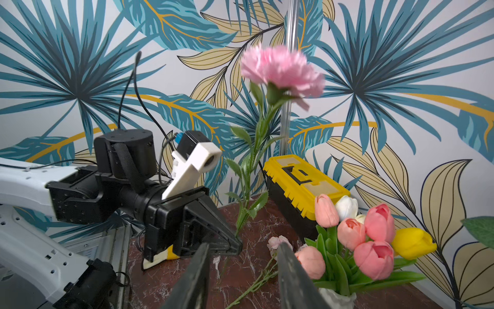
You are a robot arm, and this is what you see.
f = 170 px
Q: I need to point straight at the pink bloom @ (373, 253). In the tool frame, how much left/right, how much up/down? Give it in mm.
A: Move 149 millimeters to the right and 99 millimeters down.
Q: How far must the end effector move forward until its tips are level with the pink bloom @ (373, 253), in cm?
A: Approximately 6.9 centimeters.
